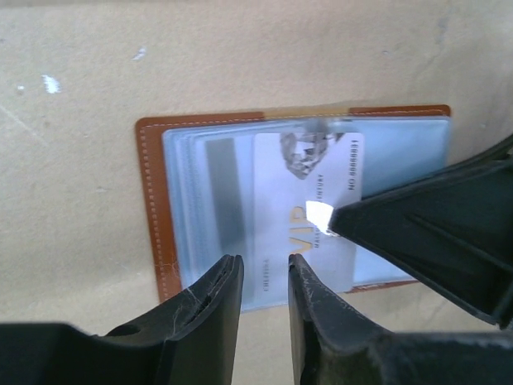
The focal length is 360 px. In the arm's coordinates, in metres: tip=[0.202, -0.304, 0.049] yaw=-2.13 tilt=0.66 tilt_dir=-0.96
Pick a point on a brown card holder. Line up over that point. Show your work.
Brown card holder: pixel (151, 126)
Where the gripper would land: (248, 238)
Offset right in the picture ~ -0.042 m
Offset up in the picture ~ 0.054 m
Picture right, in the arm's axes = (cos(yaw), sin(yaw)) = (cos(-2.13), sin(-2.13)) = (-0.531, -0.848)
Picture up, in the arm's axes = (-sin(yaw), cos(yaw)) = (0.848, -0.531)
Move = offset right * picture right + offset up * picture up = -0.042 * (-0.531, -0.848) + 0.054 * (0.848, -0.531) = (0.068, 0.007) m
Target = tip + move = (0.202, -0.304) + (0.068, 0.007) = (0.270, -0.297) m
Distance to move = sqrt(0.068**2 + 0.007**2) = 0.068 m
Lined up already (within 0.02 m)? 0.068 >= 0.02, so no
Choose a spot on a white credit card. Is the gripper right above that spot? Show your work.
White credit card: pixel (307, 170)
Where the gripper would land: (248, 238)
Offset right in the picture ~ 0.029 m
Offset up in the picture ~ 0.033 m
Picture right, in the arm's axes = (cos(yaw), sin(yaw)) = (cos(-2.13), sin(-2.13)) = (-0.531, -0.848)
Picture up, in the arm's axes = (-sin(yaw), cos(yaw)) = (0.848, -0.531)
Move = offset right * picture right + offset up * picture up = 0.029 * (-0.531, -0.848) + 0.033 * (0.848, -0.531) = (0.013, -0.042) m
Target = tip + move = (0.202, -0.304) + (0.013, -0.042) = (0.215, -0.346) m
Distance to move = sqrt(0.013**2 + (-0.042)**2) = 0.044 m
Lined up (within 0.02 m)? 0.044 >= 0.02, so no
